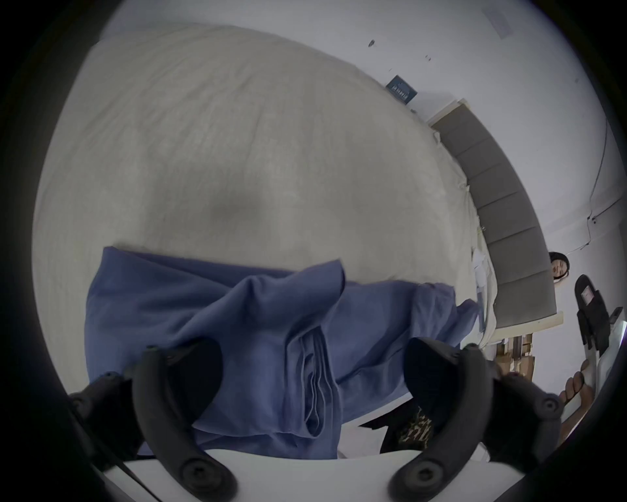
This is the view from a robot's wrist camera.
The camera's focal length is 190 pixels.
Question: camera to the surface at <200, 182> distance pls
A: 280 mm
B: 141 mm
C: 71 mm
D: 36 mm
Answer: B

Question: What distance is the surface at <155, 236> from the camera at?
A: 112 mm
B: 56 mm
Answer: A

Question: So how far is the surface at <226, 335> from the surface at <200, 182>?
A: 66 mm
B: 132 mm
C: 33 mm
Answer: B

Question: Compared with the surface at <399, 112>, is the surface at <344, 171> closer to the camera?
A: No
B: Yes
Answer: B

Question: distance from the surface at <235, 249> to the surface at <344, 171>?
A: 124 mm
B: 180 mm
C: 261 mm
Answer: B

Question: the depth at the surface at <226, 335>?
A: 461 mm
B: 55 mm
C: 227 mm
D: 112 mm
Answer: D

